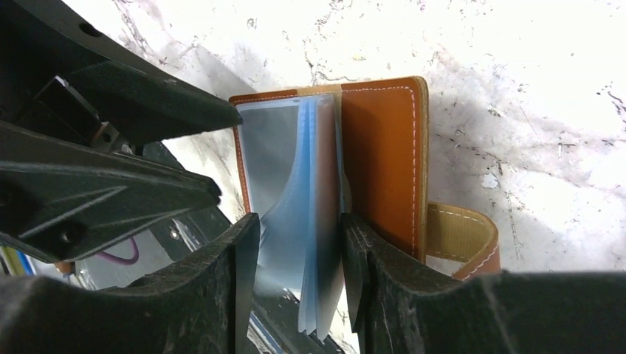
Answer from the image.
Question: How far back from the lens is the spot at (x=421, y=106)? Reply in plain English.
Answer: It's about 100mm away.

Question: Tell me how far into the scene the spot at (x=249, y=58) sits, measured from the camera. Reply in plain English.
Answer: Roughly 199mm.

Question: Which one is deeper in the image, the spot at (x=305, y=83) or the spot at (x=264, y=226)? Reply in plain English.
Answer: The more distant is the spot at (x=305, y=83).

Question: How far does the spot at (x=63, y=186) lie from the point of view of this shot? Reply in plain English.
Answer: I'd estimate 125mm.

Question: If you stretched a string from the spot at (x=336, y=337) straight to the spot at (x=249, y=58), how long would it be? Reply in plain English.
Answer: I get 190mm.

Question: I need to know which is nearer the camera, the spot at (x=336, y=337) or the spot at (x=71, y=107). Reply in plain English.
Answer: The spot at (x=71, y=107) sits closer.

